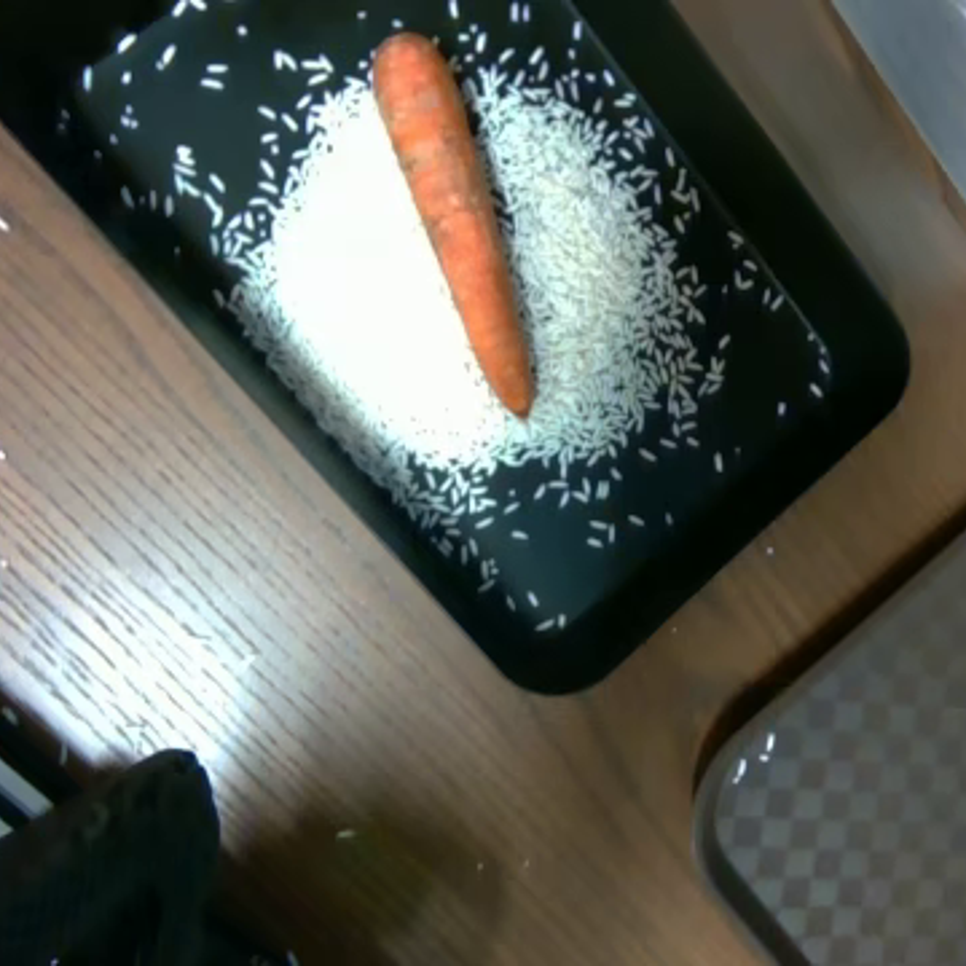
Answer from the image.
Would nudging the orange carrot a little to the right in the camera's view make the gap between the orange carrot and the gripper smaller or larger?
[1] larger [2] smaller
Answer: [2]
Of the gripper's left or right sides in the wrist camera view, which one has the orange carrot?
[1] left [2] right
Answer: [1]
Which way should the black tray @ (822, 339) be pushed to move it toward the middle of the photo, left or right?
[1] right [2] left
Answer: [2]
